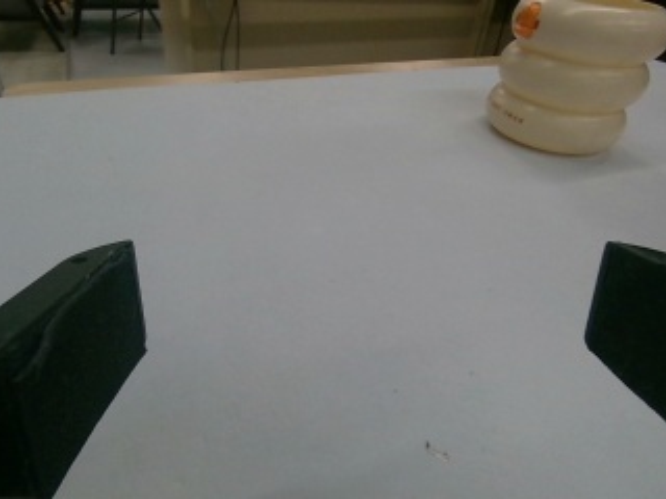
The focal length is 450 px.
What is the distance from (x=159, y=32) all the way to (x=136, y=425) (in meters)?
3.787

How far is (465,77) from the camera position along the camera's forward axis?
1.609ft

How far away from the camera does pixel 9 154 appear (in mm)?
259

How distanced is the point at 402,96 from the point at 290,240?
0.254 metres

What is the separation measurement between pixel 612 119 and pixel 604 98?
0.083 ft

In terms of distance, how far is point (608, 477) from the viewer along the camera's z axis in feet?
0.466

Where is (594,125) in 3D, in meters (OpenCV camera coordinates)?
(0.185, -0.088, 0.324)

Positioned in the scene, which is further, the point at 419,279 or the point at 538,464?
the point at 419,279

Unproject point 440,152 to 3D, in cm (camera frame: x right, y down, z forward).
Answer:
(7.6, -6.9, 32.5)

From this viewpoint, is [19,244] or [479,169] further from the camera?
[479,169]

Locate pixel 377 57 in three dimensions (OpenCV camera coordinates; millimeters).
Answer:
(170, -738, 1729)

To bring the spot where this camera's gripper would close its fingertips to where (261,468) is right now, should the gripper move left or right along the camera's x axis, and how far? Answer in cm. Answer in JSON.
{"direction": "left", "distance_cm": 2.7}

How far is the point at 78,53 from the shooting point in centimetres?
274.2

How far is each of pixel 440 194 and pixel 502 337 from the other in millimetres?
115

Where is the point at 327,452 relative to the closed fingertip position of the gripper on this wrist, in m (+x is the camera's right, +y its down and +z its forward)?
(-0.008, 0.056, 0.025)

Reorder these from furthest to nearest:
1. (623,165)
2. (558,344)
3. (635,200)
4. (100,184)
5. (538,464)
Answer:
(623,165), (635,200), (100,184), (558,344), (538,464)

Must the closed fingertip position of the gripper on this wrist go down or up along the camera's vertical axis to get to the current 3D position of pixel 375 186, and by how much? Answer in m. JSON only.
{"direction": "up", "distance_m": 0.045}

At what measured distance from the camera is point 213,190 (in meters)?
0.251

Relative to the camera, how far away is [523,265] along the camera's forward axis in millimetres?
226

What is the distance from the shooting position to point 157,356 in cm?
15.7

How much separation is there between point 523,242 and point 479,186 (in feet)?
0.195

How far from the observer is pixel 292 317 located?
7.11 inches

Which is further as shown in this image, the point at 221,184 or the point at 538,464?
the point at 221,184

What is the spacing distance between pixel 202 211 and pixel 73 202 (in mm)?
66

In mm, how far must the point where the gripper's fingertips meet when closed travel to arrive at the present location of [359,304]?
80

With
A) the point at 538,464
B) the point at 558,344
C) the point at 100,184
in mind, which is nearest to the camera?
the point at 538,464

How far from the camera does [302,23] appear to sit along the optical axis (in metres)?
1.534
